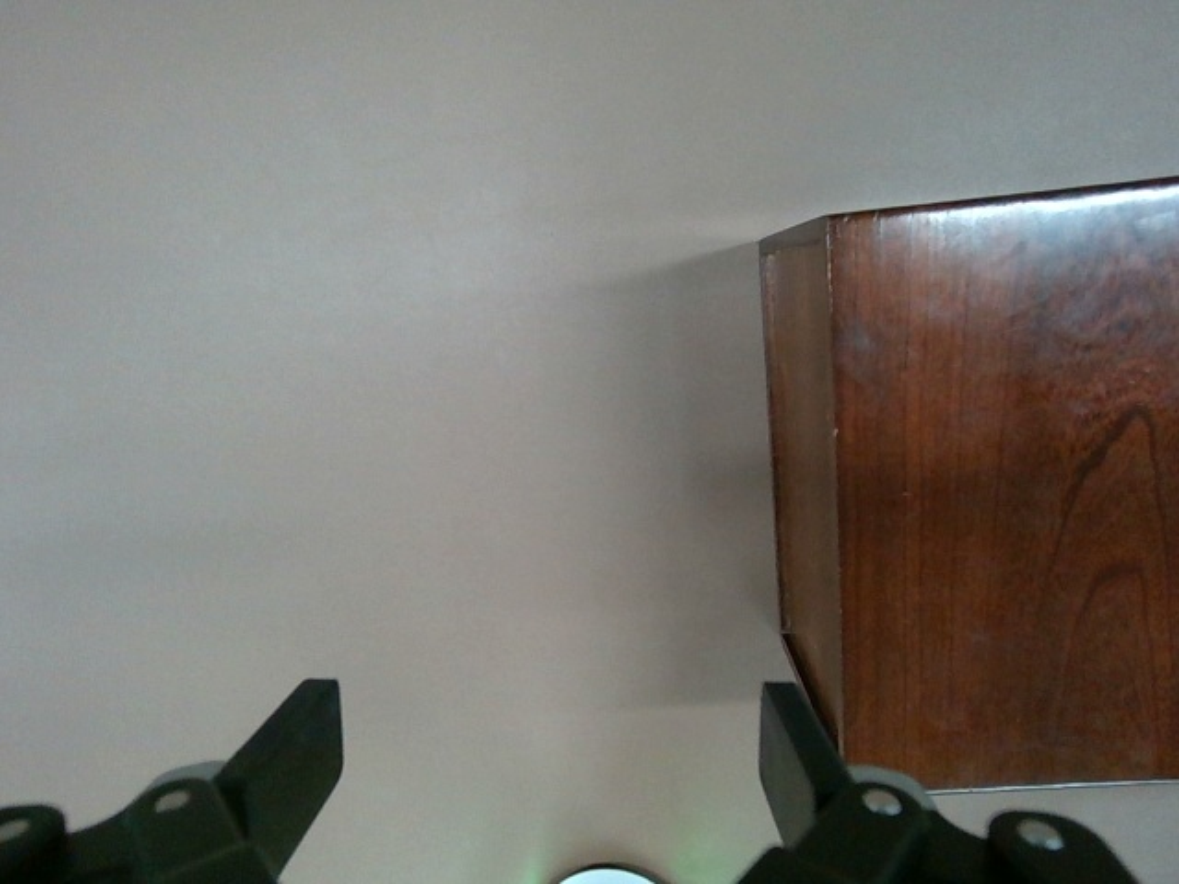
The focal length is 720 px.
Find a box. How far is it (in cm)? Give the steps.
Position in the image: (993, 496)
Edge pixels: (968, 201), (993, 782)
Apparent size = √((993 - 968)² + (782 - 201)²) = 582 px
Actual size ≈ 33.6 cm
Distance = focal length · actual size / apparent size = 720 · 33.6 / 582 = 41.6 cm
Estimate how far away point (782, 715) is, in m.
0.135
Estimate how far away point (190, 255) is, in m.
0.599
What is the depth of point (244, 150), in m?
0.577
